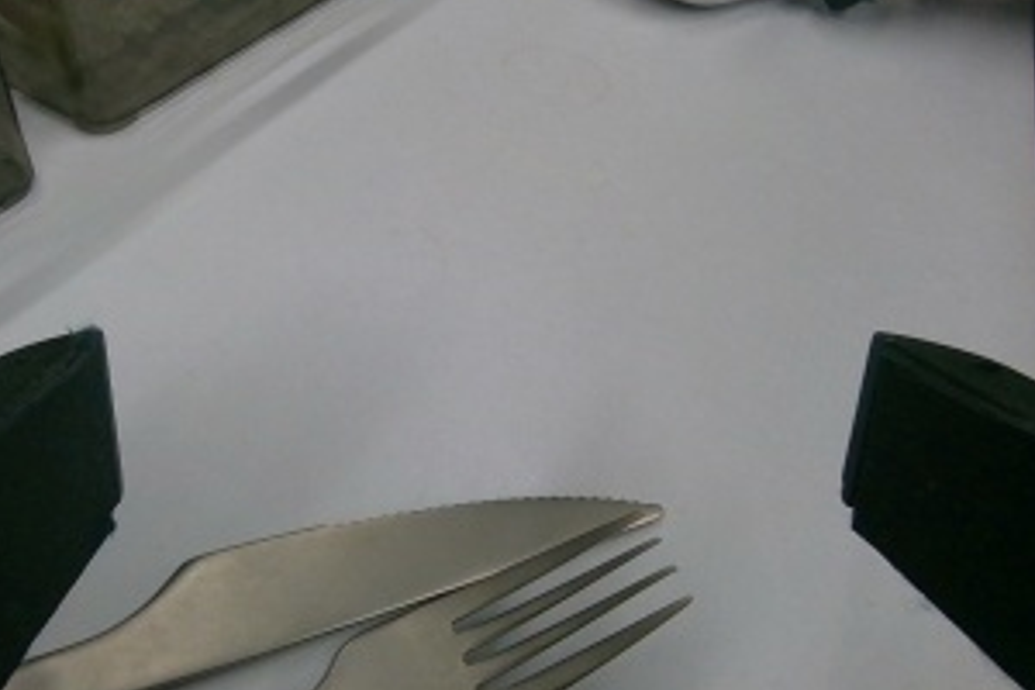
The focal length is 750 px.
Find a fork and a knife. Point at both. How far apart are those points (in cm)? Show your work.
Fork: at (422, 667), depth ≈ 13.5 cm
Knife: at (270, 591), depth ≈ 14.2 cm
Offset across the image ≈ 3.1 cm
Depth offset = 14.2 − 13.5 = 0.7 cm
Total distance = √(offset across the image² + depth offset²) = √(3.1² + 0.7²) = 3.2 cm
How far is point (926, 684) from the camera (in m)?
0.144
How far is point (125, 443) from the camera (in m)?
0.161
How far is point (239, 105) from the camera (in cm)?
24.4
